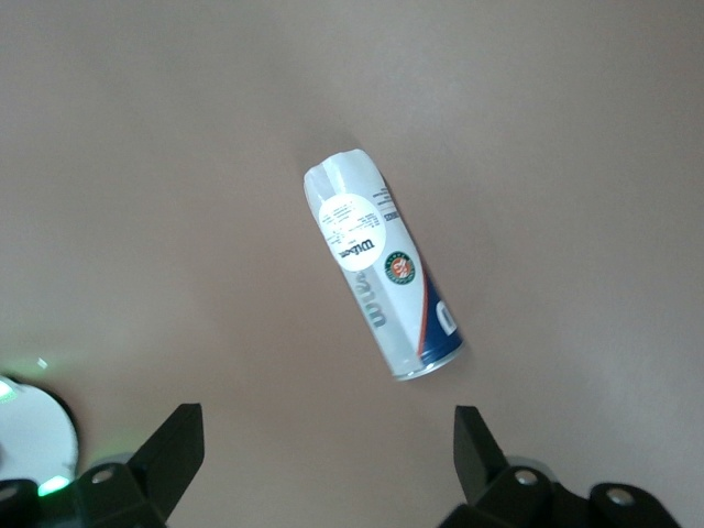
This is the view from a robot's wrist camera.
TCP to the can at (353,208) along tool axis (cm):
22.6
required vertical end effector shift to the can, wrist frame (cm):
9.7 up
end effector lateral offset to the can (cm):
0.8 to the right
